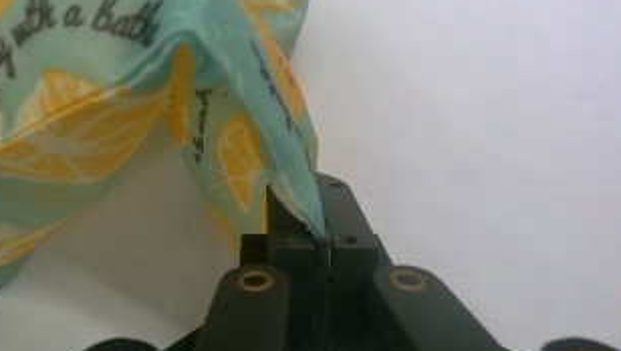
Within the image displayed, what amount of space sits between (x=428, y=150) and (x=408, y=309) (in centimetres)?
12.1

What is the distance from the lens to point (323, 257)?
0.083 meters

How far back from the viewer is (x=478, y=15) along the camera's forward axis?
0.680 ft

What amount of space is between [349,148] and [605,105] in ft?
0.361

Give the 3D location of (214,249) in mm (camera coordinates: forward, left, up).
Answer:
(157, 35, -27)

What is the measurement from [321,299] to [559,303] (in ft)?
0.388

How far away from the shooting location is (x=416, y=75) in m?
0.192

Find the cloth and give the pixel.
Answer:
(43, 95)

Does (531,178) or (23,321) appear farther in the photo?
(531,178)

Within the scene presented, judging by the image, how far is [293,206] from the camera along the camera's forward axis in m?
0.086

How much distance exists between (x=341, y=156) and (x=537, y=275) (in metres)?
0.082

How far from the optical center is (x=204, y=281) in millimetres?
153

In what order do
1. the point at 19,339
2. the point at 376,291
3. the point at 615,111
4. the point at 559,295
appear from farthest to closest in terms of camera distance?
1. the point at 615,111
2. the point at 559,295
3. the point at 19,339
4. the point at 376,291

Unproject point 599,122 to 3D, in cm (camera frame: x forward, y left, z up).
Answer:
(19.1, -11.8, 2.2)

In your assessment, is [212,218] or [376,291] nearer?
[376,291]

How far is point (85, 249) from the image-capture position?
0.500 feet

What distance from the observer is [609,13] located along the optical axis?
8.46 inches

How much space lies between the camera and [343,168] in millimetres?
173
